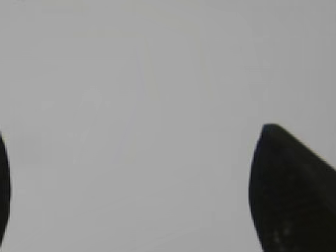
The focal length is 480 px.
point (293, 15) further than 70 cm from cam nope
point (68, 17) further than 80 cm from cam nope
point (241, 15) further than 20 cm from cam yep
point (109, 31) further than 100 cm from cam nope
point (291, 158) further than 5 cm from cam yep
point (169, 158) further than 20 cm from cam yep
